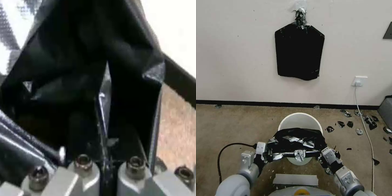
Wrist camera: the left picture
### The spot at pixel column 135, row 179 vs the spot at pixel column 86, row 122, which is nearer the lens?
spot at pixel column 135, row 179

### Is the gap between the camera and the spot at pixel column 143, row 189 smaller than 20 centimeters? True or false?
True

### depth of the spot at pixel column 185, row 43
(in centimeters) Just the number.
56.9

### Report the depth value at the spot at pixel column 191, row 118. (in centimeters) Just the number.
62.4

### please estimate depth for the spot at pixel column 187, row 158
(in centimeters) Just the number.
54.3

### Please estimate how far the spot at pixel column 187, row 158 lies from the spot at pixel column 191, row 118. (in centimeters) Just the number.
11.1

